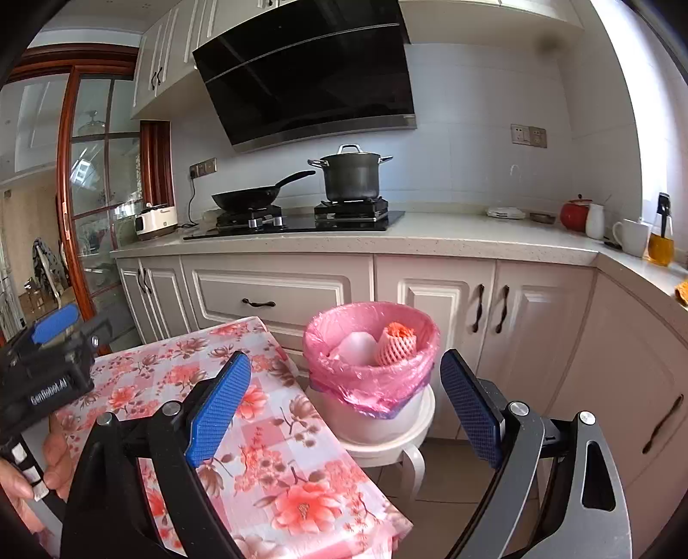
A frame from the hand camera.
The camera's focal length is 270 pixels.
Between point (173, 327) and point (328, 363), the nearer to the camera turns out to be point (328, 363).
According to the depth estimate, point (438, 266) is 60 centimetres from the camera.
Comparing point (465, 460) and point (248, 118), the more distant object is point (248, 118).
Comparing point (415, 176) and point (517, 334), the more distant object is point (415, 176).
